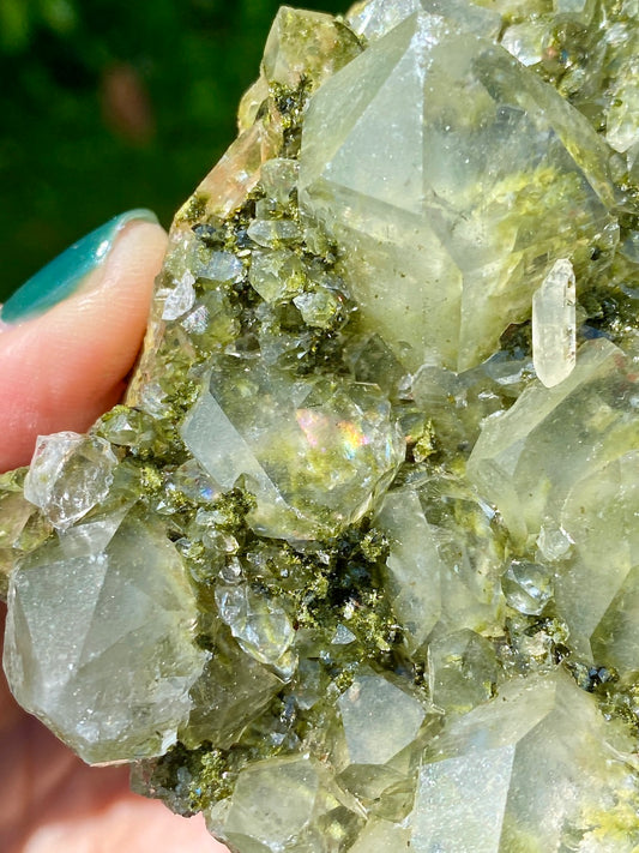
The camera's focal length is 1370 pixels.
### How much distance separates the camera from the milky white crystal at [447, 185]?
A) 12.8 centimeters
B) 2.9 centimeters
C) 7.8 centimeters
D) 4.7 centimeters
A)

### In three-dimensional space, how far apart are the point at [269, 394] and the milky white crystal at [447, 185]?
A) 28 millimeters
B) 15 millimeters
A)

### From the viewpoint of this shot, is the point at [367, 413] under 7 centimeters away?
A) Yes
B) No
B)

